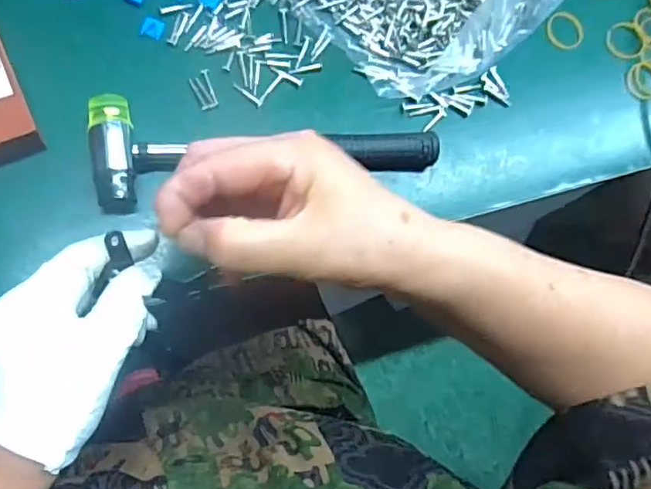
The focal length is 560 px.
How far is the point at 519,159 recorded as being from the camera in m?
0.465

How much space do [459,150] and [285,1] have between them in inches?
6.76

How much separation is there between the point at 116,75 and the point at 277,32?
12.3cm

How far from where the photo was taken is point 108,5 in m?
0.391

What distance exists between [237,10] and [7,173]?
203 mm

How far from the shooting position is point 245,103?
407mm

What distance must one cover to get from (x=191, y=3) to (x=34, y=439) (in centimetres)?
31.6

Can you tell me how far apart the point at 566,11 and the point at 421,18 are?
0.417 ft

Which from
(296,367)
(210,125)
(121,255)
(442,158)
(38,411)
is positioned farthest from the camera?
(296,367)

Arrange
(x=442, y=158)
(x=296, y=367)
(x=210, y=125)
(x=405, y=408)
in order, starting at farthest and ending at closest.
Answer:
(x=405, y=408)
(x=296, y=367)
(x=442, y=158)
(x=210, y=125)

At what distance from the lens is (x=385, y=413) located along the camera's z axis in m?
1.191

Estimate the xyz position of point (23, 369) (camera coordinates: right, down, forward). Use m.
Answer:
(-0.147, 0.061, 0.252)

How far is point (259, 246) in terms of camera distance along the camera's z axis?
0.250 m

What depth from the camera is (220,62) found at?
40.7cm

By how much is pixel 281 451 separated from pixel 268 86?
255 mm

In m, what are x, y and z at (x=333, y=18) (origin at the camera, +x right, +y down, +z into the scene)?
(0.003, -0.169, 0.438)

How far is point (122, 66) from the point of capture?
387mm

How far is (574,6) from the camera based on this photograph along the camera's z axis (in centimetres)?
50.3

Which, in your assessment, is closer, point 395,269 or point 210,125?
point 395,269

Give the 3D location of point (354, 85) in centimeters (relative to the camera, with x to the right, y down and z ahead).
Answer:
(1.9, -11.7, 43.3)

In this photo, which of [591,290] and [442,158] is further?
[442,158]

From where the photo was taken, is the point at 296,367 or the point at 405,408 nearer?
the point at 296,367

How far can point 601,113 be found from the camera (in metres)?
0.502
